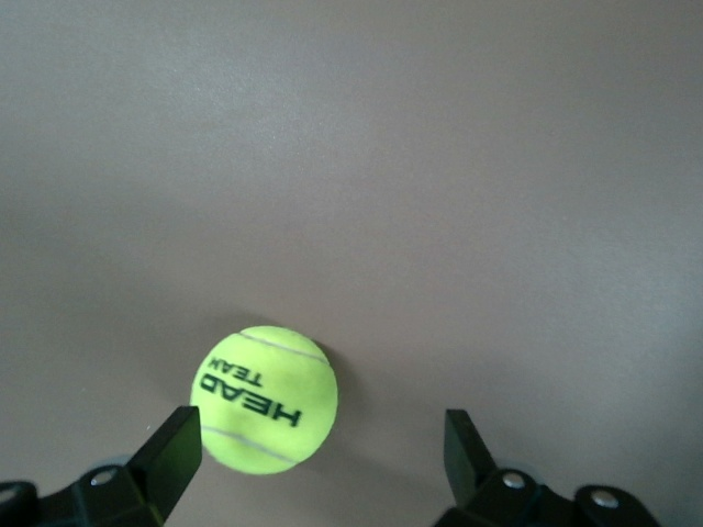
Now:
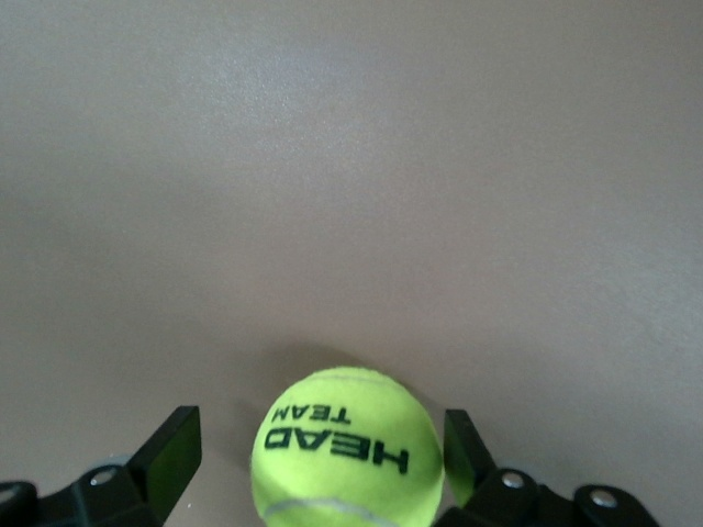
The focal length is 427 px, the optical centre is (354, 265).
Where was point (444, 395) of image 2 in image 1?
[347, 329]
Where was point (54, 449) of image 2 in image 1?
[35, 387]
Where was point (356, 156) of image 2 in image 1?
[273, 142]
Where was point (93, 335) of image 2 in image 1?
[66, 292]
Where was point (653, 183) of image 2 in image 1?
[502, 158]
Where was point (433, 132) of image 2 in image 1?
[332, 122]
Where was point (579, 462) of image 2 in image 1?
[454, 377]
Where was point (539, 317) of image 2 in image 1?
[419, 265]
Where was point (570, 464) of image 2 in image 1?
[447, 379]
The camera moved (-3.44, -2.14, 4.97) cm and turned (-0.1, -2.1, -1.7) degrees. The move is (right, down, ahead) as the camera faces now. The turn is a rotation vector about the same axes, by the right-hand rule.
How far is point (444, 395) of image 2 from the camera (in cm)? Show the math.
Match in image 1: (347, 329)
Lens distortion: small
Without the rotation = (347, 329) rotated by (0.1, 2.1, 1.7) degrees = (361, 328)
Disparity in x = 361 - 444 = -83 px
Pixels from centre = 361 - 354 = 7 px
Depth = (focal length · move right - pixels from centre · move ahead) / disparity = (427 · (-3.44) - 7 · 4.97) / (-83) = (-1468.88 - 34.79) / (-83) = -1503.67 / (-83) = 18.1 cm
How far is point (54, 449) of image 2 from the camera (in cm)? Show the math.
Match in image 1: (35, 387)
Lens distortion: small
Without the rotation = (35, 387) rotated by (0.1, 2.1, 1.7) degrees = (56, 374)
Disparity in y = 374 - 449 = -75 px
Pixels from centre = 374 - 265 = 109 px
Depth = (focal length · move down - pixels from centre · move ahead) / disparity = (427 · (-2.14) - 109 · 4.97) / (-75) = (-913.78 - 541.73) / (-75) = -1455.51 / (-75) = 19.4 cm
